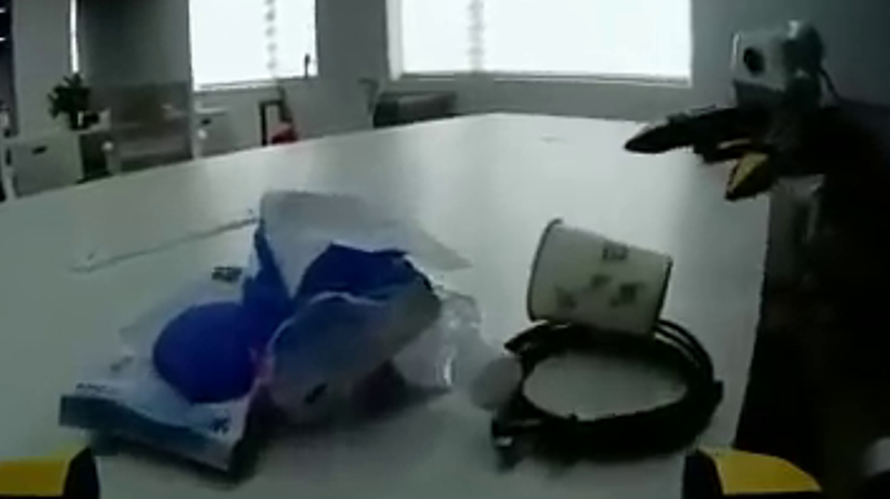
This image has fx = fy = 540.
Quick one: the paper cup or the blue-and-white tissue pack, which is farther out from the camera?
the paper cup
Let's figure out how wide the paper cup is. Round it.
0.05m
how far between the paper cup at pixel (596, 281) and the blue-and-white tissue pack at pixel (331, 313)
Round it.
0.16m
